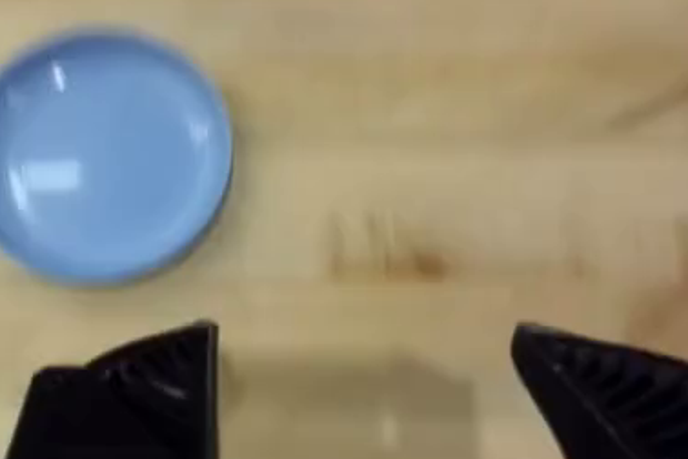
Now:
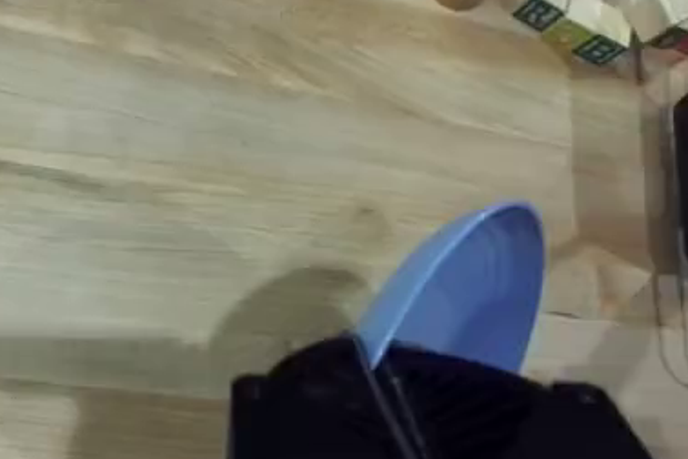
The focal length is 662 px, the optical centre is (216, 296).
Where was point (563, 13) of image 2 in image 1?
out of view
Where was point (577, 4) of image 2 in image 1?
out of view
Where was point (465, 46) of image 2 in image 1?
out of view
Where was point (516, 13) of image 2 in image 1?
out of view
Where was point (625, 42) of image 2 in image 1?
out of view
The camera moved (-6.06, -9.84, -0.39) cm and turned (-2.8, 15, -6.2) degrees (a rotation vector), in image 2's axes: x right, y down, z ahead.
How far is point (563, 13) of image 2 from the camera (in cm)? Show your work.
In image 1: out of view, so can't triangulate
Depth ~ 52.5 cm
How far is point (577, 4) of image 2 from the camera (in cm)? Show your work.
In image 1: out of view, so can't triangulate
Depth ~ 52.8 cm
